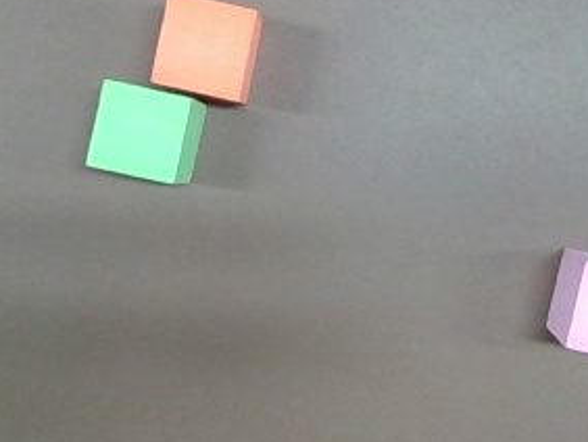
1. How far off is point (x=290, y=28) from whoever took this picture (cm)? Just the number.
58.9
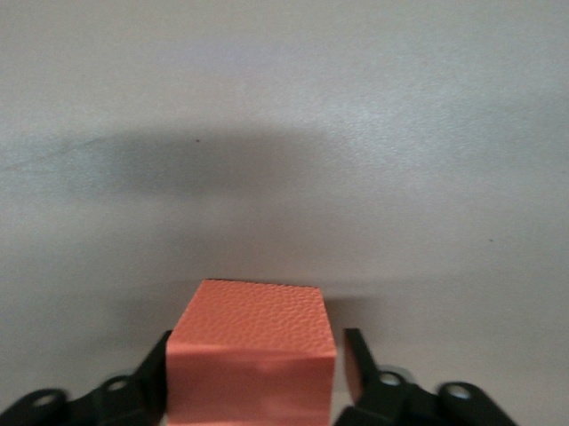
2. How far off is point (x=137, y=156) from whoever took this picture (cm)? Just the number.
16.5
